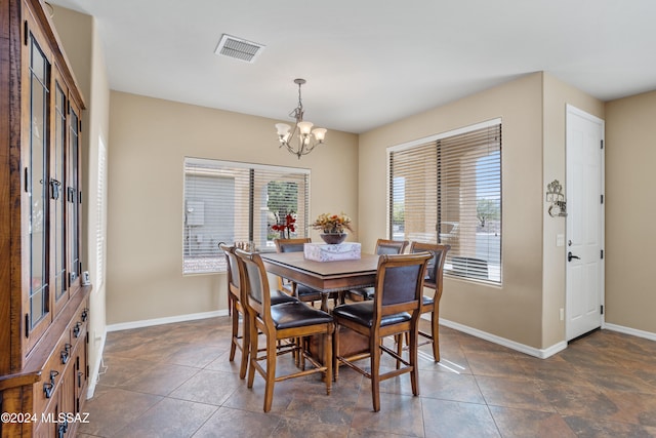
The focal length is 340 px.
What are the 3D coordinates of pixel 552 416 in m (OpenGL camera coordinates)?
(1.49, -1.31, -2.27)

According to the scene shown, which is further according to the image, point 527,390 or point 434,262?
point 434,262

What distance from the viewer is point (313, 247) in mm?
3156

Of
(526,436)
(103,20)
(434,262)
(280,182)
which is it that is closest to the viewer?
(526,436)

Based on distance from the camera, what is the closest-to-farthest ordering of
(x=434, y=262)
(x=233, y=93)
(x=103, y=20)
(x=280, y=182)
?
(x=103, y=20) < (x=434, y=262) < (x=233, y=93) < (x=280, y=182)

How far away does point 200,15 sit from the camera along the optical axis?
2.49 m

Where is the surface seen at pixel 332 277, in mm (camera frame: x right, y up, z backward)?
(32, -404, -2371)

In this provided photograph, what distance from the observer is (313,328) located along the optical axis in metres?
2.46

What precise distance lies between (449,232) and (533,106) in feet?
5.46

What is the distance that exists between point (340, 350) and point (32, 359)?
216cm

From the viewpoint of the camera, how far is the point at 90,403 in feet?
7.86

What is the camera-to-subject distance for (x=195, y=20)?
2539mm

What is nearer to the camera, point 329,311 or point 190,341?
point 329,311

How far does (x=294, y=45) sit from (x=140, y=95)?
7.42 ft

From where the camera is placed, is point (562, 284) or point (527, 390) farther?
point (562, 284)

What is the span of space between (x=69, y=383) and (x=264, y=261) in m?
1.69

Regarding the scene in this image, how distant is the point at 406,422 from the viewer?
7.23 feet

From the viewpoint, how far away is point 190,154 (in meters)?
4.36

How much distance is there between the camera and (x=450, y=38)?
277 cm

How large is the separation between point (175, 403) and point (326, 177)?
12.4ft

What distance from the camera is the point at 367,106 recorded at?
4.41 m

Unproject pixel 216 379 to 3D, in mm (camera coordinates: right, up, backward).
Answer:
(-901, -1295, -2775)

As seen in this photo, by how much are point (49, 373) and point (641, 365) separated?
4302 mm
